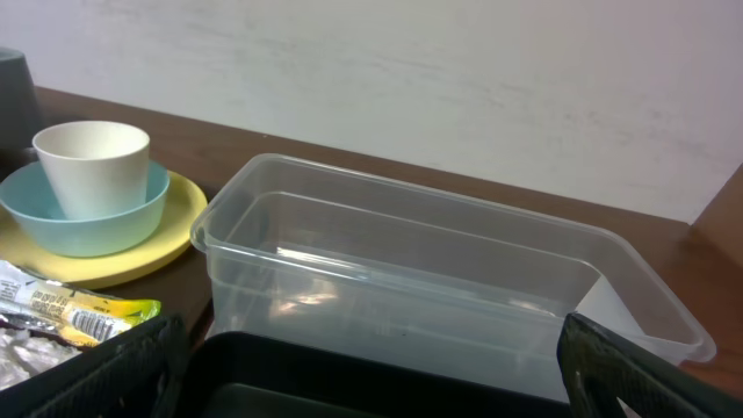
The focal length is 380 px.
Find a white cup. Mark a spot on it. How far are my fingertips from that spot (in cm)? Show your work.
Where the fingertips would meet: pixel (367, 345), depth: about 9.5 cm
White cup: pixel (107, 167), depth: about 28.4 cm
Ahead = object depth - fingertip depth = 28.4 - 9.5 = 18.9 cm
Right of the fingertips: about -19.8 cm
Down from the fingertips: about -6.5 cm
Total distance = sqrt(ahead^2 + right^2 + down^2) = sqrt(18.9^2 + (-19.8)^2 + (-6.5)^2) = 28.1 cm
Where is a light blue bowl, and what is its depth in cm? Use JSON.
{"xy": [94, 237], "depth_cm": 29.2}
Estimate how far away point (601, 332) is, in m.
0.079
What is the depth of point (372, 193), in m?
0.316
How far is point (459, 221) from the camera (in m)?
0.320
